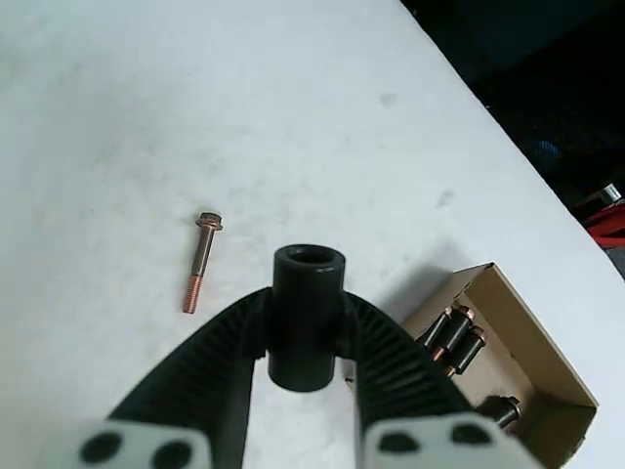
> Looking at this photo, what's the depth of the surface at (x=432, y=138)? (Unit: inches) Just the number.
17.1
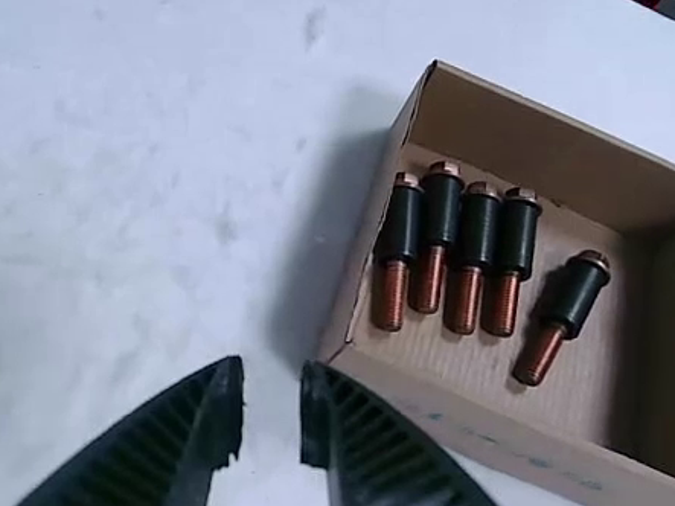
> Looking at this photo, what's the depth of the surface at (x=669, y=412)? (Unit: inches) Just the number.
11.4
